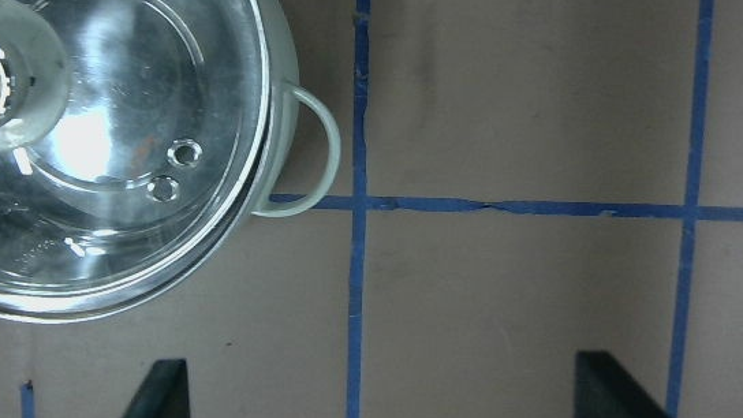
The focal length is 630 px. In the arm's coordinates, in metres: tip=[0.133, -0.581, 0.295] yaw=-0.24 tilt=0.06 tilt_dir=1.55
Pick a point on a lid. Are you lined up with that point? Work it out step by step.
Lid: at (47, 92)
Going straight down, the gripper lands at: (356, 203)
Offset right in the picture ≈ -0.136 m
Offset up in the picture ≈ 0.077 m
Picture right, in the arm's axes = (cos(yaw), sin(yaw)) = (cos(-0.24), sin(-0.24)) = (0.971, -0.238)
Picture up, in the arm's axes = (-sin(yaw), cos(yaw)) = (0.238, 0.971)
Move = offset right × picture right + offset up × picture up = -0.136 × (0.971, -0.238) + 0.077 × (0.238, 0.971) = (-0.114, 0.107) m
Goal = tip + move = (0.133, -0.581) + (-0.114, 0.107) = (0.019, -0.474) m
Length of the move = √((-0.114)² + 0.107²) = 0.156 m
Lined up (within 0.02 m)? 0.156 ≥ 0.02, so no
